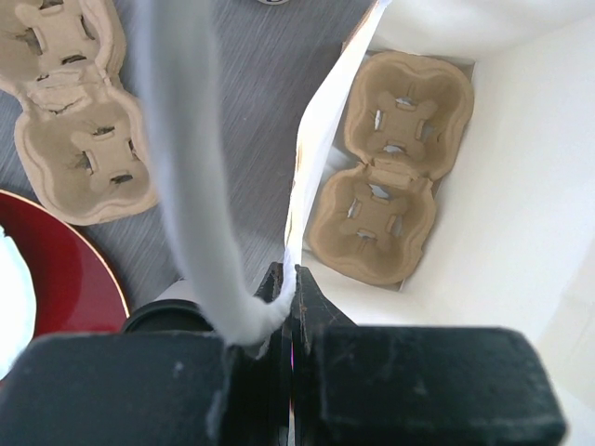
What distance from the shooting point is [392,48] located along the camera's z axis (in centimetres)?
32.5

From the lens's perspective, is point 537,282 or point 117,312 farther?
point 117,312

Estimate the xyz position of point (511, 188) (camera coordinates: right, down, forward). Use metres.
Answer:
(0.144, -0.025, 0.245)

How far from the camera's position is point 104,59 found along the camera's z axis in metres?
0.28

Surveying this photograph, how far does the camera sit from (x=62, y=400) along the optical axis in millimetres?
30

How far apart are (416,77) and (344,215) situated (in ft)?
0.47

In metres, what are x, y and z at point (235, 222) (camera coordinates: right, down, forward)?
(-0.064, -0.002, 0.375)

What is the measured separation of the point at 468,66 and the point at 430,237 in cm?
15.5

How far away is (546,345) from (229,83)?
0.32 meters

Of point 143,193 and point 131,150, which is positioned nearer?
point 143,193

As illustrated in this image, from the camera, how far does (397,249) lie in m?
0.34

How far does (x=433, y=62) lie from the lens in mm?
316

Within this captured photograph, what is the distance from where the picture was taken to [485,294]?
238mm

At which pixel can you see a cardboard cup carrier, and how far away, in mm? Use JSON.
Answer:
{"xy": [390, 177], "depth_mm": 314}

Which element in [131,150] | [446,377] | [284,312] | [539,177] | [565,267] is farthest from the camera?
[131,150]

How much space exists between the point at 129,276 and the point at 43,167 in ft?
0.45

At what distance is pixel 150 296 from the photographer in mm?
385

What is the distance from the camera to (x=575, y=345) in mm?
168
